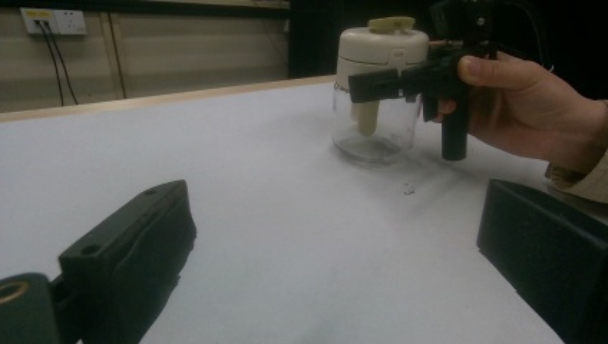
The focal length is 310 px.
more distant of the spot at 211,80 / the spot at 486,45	The spot at 211,80
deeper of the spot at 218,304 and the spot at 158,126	The spot at 158,126
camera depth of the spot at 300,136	35.6 cm
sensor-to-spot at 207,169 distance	27.7 cm
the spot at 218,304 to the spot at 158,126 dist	24.1 cm
